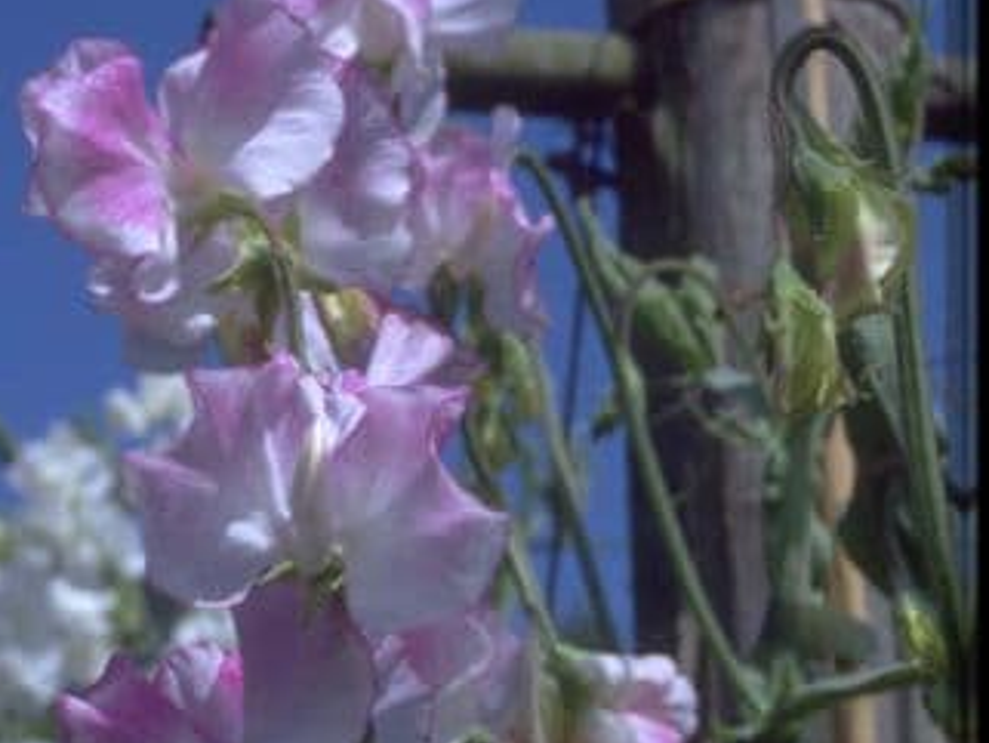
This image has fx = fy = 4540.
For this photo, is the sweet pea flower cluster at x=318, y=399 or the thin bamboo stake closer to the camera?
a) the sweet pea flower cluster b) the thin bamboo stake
a
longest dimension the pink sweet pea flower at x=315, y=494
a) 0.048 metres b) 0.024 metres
a
